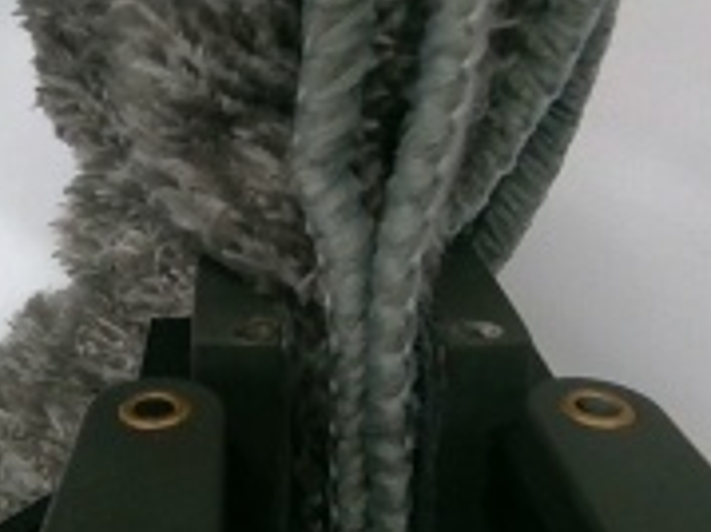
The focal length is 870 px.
does point (164, 331) exceed 6.4 centimetres in distance from the camera yes
How far from the camera would you say point (665, 351) is? Reply in plain English. The camera sees point (665, 351) at a depth of 13.9 centimetres.
How far from the camera would you say point (478, 307) is? Reply in plain English. Point (478, 307) has a depth from the camera of 8.1 centimetres.
